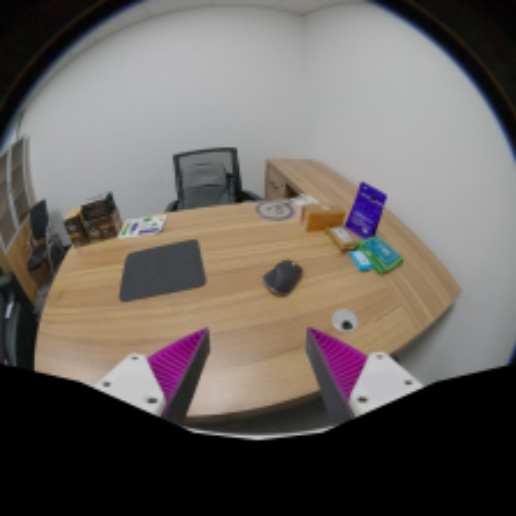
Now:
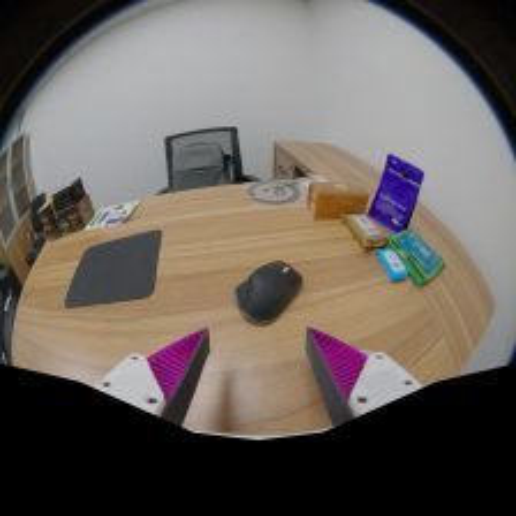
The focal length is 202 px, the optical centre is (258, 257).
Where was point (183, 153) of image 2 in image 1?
[192, 171]
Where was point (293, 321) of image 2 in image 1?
[300, 294]
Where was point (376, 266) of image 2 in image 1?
[349, 261]
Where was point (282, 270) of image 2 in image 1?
[291, 264]
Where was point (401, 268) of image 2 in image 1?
[367, 262]
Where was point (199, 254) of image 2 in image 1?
[232, 256]
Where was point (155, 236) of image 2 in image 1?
[193, 244]
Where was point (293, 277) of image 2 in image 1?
[298, 268]
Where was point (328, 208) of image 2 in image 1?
[316, 223]
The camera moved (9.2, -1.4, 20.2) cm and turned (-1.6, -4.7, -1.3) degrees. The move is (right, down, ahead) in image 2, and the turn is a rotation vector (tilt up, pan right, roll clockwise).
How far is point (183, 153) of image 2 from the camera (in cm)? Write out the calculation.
Same point in image 1: (192, 171)
Lens distortion: too large to triangulate
Estimated depth ≈ 86.5 cm
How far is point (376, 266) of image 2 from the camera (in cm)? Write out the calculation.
Same point in image 1: (349, 261)
Lens distortion: too large to triangulate
Estimated depth ≈ 36.9 cm
